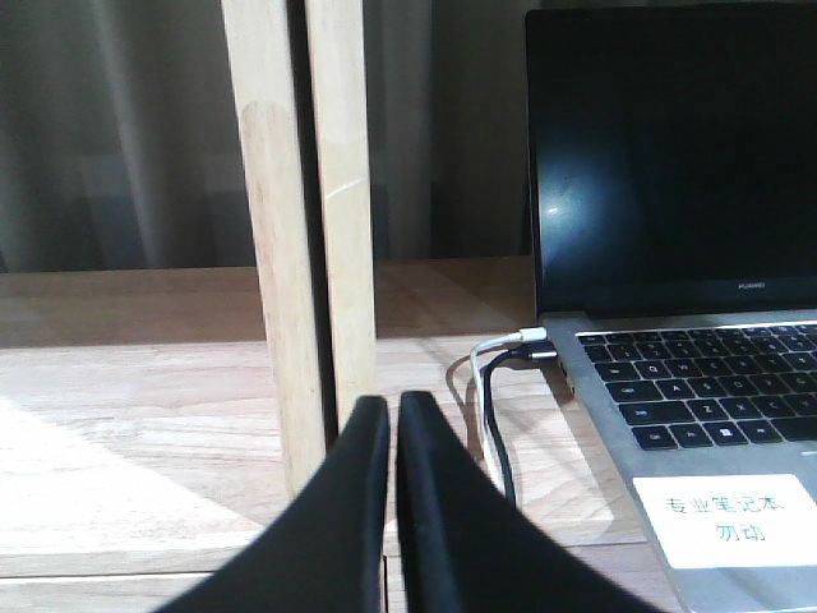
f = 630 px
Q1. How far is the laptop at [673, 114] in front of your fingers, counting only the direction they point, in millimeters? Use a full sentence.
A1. Only counting the approach direction, the laptop at [673, 114] is forward of the fingertip plane by 352 millimeters.

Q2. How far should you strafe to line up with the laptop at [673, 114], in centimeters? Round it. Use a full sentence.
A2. In the left-right direction, the laptop at [673, 114] is displaced from the claw by 20 centimeters right.

